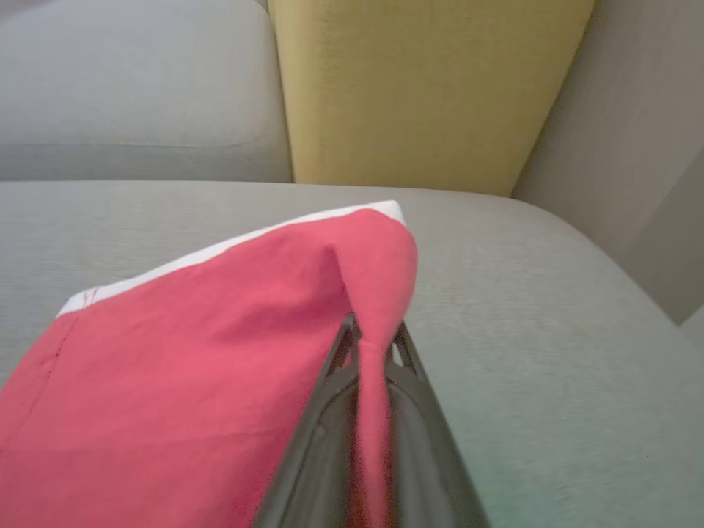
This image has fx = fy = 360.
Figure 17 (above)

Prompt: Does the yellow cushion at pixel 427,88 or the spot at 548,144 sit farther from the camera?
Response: That's the spot at 548,144.

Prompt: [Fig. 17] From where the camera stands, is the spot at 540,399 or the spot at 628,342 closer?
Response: The spot at 540,399 is in front.

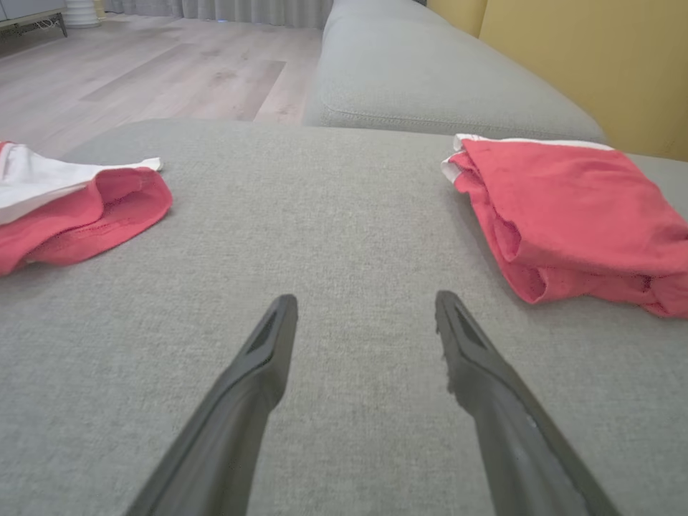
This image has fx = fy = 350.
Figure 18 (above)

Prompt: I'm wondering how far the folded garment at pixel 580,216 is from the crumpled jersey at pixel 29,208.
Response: Estimated: 33.1 cm.

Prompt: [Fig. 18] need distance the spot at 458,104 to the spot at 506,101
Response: They're about 9.7 cm apart.

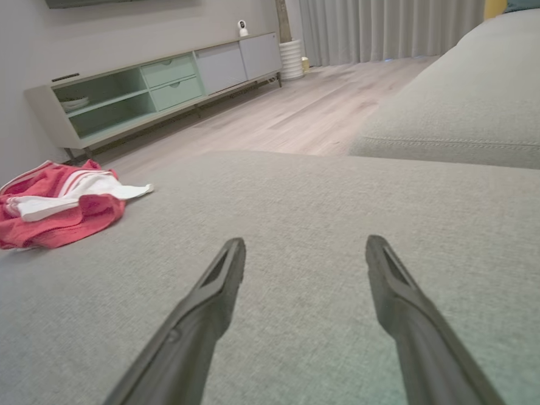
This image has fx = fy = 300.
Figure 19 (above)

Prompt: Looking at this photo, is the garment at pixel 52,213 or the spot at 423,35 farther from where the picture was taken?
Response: The spot at 423,35 sits farther back.

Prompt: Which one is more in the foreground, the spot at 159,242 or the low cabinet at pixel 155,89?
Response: The spot at 159,242 is in front.

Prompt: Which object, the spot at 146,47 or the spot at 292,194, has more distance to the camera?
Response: I'd go with the spot at 146,47.

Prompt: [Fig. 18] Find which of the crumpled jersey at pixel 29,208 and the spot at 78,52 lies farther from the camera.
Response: The spot at 78,52 is the farther one.

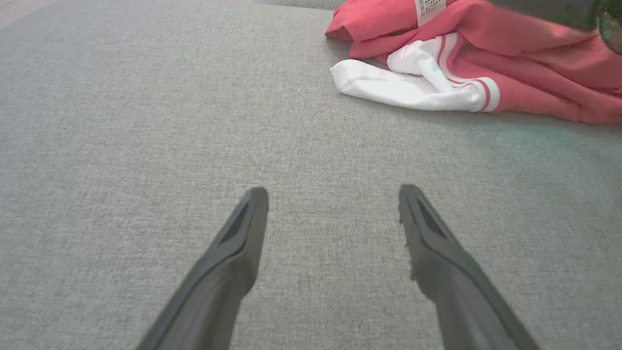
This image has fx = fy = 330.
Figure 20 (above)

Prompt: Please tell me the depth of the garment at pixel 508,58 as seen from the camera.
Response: Approximately 23.9 cm.

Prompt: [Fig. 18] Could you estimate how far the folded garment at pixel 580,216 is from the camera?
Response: I'd say 20.8 cm.

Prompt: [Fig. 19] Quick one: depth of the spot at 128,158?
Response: I'd say 197.9 cm.

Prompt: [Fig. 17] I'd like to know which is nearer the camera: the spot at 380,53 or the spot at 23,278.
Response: That would be the spot at 23,278.

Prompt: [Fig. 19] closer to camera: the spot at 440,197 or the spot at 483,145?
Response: The spot at 440,197 is closer.

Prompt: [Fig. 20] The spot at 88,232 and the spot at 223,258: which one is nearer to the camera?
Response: Closer: the spot at 223,258

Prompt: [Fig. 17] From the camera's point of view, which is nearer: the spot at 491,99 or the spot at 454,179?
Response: The spot at 491,99 is nearer the lens.

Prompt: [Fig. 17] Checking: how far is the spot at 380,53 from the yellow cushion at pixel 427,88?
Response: Roughly 5.9 cm in a straight line.

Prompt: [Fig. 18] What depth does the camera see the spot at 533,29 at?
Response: It's 95.5 cm away.

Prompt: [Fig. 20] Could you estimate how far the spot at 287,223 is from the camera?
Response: Looks like 17.2 cm.

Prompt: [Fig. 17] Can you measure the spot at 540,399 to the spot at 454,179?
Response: Just about 33.9 cm.

